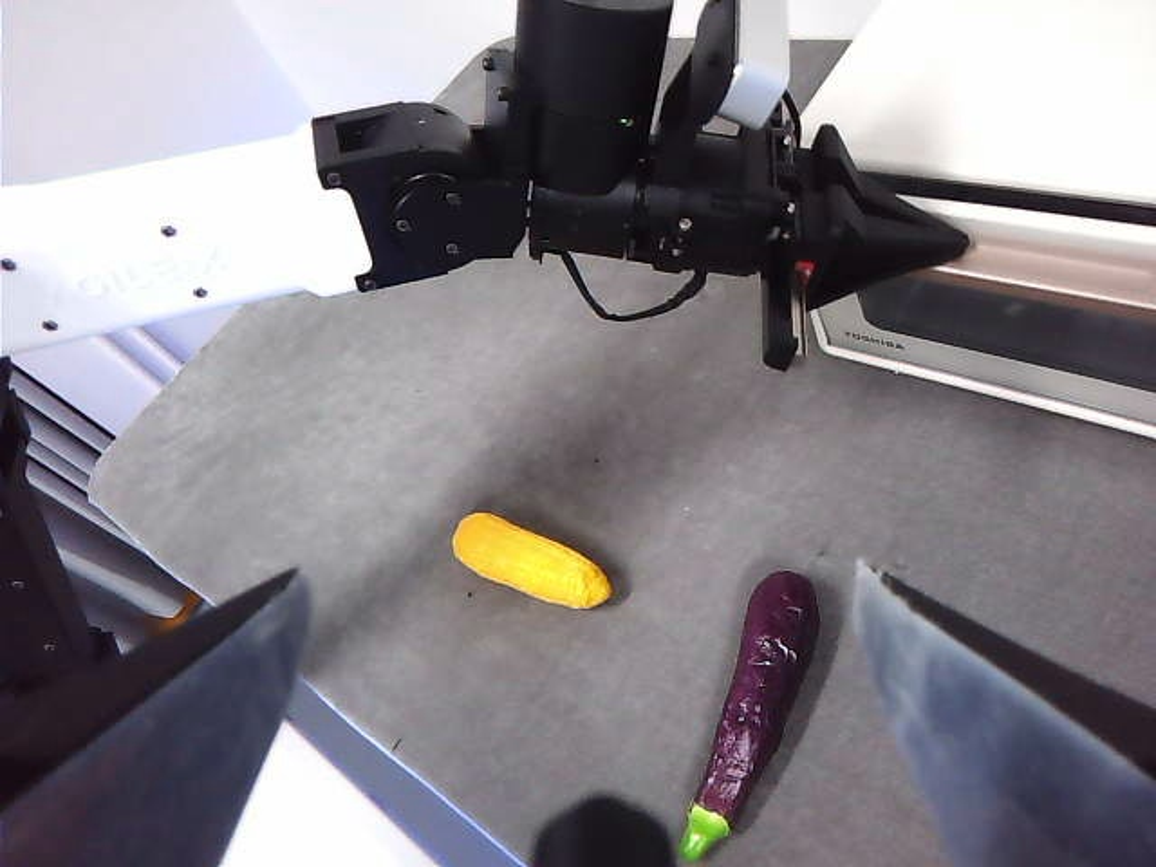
Operator: closest to cam between the eggplant and the corn?
Robot: eggplant
Operator: How wide should I open the fingers to get around the corn? (in centimetres) Just the number.
Robot: 4.1
